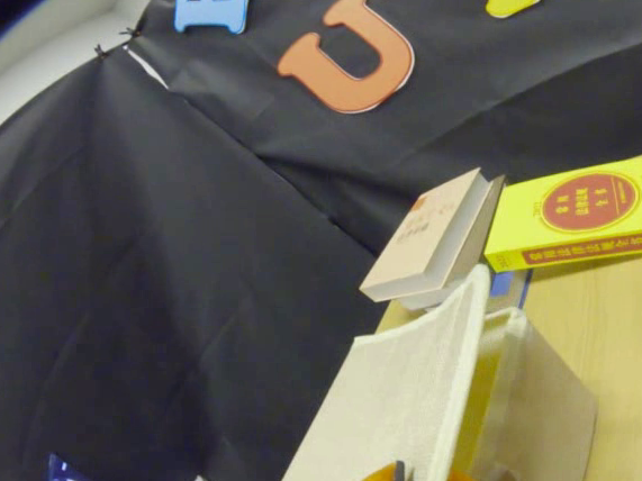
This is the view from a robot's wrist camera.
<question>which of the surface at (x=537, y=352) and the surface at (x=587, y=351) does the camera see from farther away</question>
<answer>surface at (x=587, y=351)</answer>
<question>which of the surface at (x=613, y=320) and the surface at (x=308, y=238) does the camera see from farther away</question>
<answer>surface at (x=308, y=238)</answer>
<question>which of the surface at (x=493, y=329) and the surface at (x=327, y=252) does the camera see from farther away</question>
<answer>surface at (x=327, y=252)</answer>
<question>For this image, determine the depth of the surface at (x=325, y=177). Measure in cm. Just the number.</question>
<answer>105.5</answer>
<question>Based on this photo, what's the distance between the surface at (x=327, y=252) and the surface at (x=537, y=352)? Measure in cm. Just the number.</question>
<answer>94.7</answer>
